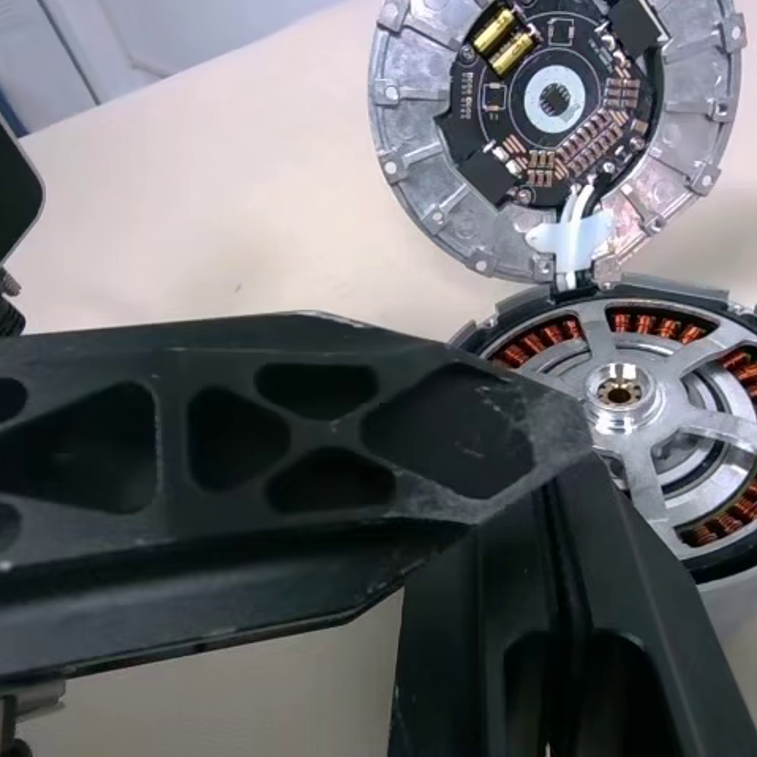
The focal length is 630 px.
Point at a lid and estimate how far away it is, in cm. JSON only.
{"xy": [547, 128], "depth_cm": 15.3}
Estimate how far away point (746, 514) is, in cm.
11.8
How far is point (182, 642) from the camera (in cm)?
5.1
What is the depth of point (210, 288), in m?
0.244
